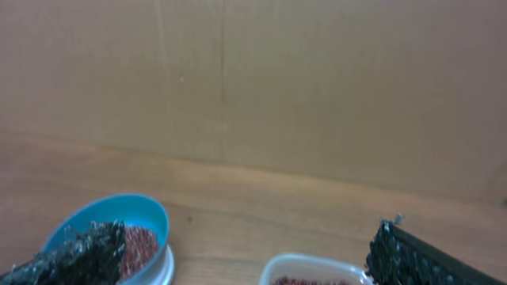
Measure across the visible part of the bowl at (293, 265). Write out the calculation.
Physical span ≈ 14.1 cm
Opposite edges: (264, 269), (361, 269)
Span in the image = 361 − 264 = 97 px
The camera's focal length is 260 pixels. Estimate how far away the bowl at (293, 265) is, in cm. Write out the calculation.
Distance = focal length × physical span ÷ span in the image = 260 × 14.1 ÷ 97 = 37.8 cm
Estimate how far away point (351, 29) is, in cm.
46.3
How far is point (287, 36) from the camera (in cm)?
49.2
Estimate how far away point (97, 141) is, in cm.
73.6
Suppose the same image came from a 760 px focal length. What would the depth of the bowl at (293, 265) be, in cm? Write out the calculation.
Distance = focal length × physical span ÷ span in the image = 760 × 14.1 ÷ 97 = 110.5 cm
